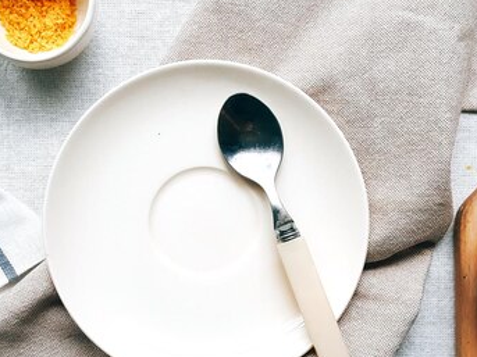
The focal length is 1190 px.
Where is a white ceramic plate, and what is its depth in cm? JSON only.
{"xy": [196, 225], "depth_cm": 54.1}
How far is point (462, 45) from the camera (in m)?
0.54
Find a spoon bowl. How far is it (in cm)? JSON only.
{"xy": [251, 139], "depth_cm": 53.3}
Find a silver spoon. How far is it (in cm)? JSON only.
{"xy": [320, 321], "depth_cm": 52.2}
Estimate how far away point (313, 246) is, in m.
0.53
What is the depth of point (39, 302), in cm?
53.7
